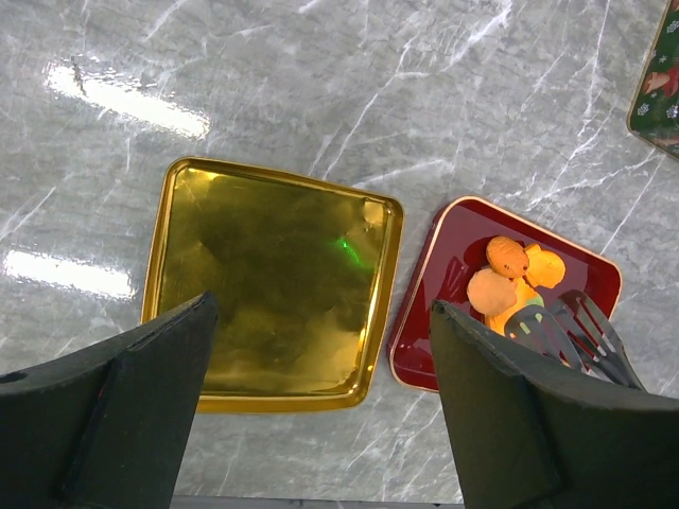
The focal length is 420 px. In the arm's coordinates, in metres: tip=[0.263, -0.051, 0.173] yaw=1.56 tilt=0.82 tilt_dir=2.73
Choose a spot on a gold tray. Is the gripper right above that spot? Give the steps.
Gold tray: at (271, 281)
Spot straight below the gripper: (244, 251)
Error right in the picture ≈ 0.018 m
Error up in the picture ≈ -0.024 m
Picture right, in the arm's axes = (cos(yaw), sin(yaw)) = (cos(1.56), sin(1.56)) = (0.011, 1.000)
Picture up, in the arm's axes = (-sin(yaw), cos(yaw)) = (-1.000, 0.011)
Move = error right * picture right + error up * picture up = 0.018 * (0.011, 1.000) + (-0.024) * (-1.000, 0.011) = (0.024, 0.018) m
Goal = tip + move = (0.263, -0.051) + (0.024, 0.018) = (0.287, -0.033) m
Length of the move = sqrt(0.024^2 + 0.018^2) = 0.030 m
Lined up (within 0.02 m)? 0.030 >= 0.02, so no
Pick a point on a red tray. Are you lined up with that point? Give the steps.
Red tray: at (418, 348)
Spot straight below the gripper: (244, 251)
Error right in the picture ≈ 0.148 m
Error up in the picture ≈ -0.092 m
Picture right, in the arm's axes = (cos(yaw), sin(yaw)) = (cos(1.56), sin(1.56)) = (0.011, 1.000)
Picture up, in the arm's axes = (-sin(yaw), cos(yaw)) = (-1.000, 0.011)
Move = error right * picture right + error up * picture up = 0.148 * (0.011, 1.000) + (-0.092) * (-1.000, 0.011) = (0.094, 0.147) m
Goal = tip + move = (0.263, -0.051) + (0.094, 0.147) = (0.357, 0.096) m
Length of the move = sqrt(0.094^2 + 0.147^2) = 0.174 m
Lined up (within 0.02 m)? 0.174 >= 0.02, so no
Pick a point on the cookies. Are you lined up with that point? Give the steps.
Cookies: at (507, 278)
Spot straight below the gripper: (244, 251)
Error right in the picture ≈ 0.218 m
Error up in the picture ≈ -0.030 m
Picture right, in the arm's axes = (cos(yaw), sin(yaw)) = (cos(1.56), sin(1.56)) = (0.011, 1.000)
Picture up, in the arm's axes = (-sin(yaw), cos(yaw)) = (-1.000, 0.011)
Move = error right * picture right + error up * picture up = 0.218 * (0.011, 1.000) + (-0.030) * (-1.000, 0.011) = (0.032, 0.218) m
Goal = tip + move = (0.263, -0.051) + (0.032, 0.218) = (0.295, 0.167) m
Length of the move = sqrt(0.032^2 + 0.218^2) = 0.220 m
Lined up (within 0.02 m)? 0.220 >= 0.02, so no
